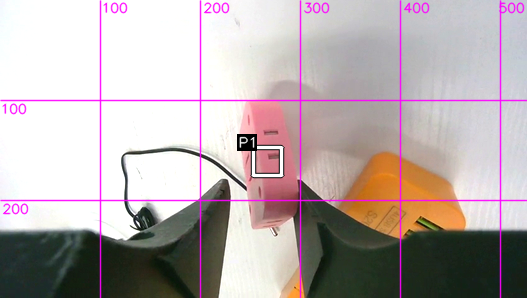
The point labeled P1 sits 1 inch from the gripper's fingertips.
